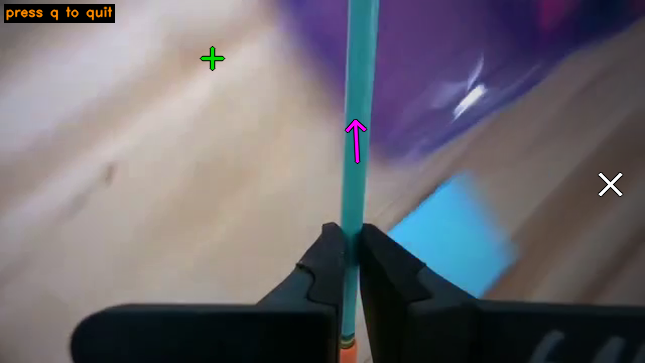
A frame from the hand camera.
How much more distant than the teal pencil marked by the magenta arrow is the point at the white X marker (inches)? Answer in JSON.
{"estimate_in": 6.6}

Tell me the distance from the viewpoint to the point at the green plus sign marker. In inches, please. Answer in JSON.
{"estimate_in": 8.0}

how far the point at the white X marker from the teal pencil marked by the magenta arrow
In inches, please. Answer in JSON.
{"estimate_in": 10.9}

